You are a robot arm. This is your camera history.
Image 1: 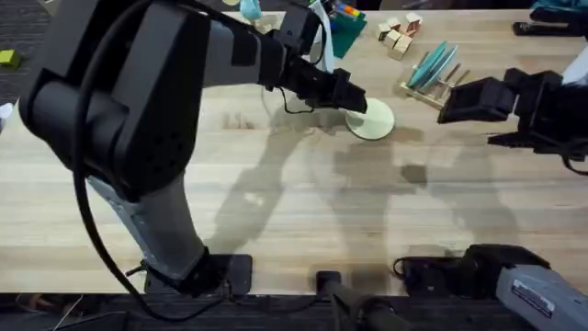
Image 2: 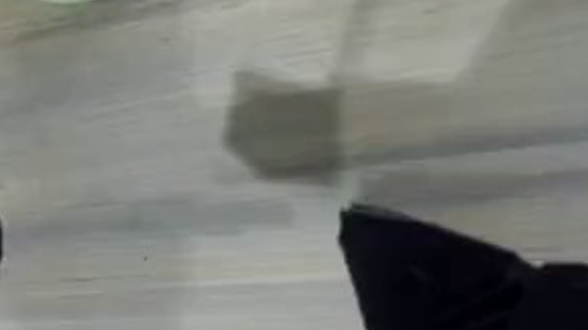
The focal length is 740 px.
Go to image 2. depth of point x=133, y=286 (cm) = 40.8
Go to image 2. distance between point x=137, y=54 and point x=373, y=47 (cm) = 11.8
